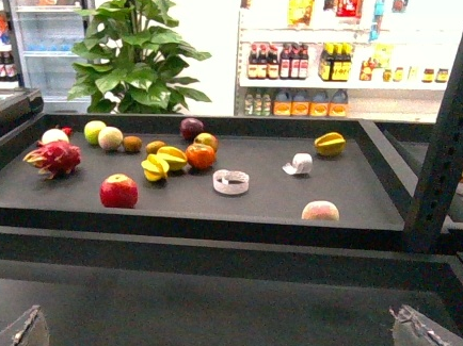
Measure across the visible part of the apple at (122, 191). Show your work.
Real size ~ 9.4 cm
Opposite edges: (99, 191), (138, 191)
Size in the image = 138 - 99 = 39 px
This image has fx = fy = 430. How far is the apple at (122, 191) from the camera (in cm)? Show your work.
Depth = focal length * real size / size in the image = 430 * 9.4 / 39 = 103.6 cm
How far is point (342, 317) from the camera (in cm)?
71.2
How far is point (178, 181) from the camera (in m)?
1.205
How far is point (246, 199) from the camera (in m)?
1.100
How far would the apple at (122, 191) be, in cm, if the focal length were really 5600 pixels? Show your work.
Depth = focal length * real size / size in the image = 5600 * 9.4 / 39 = 1349.7 cm
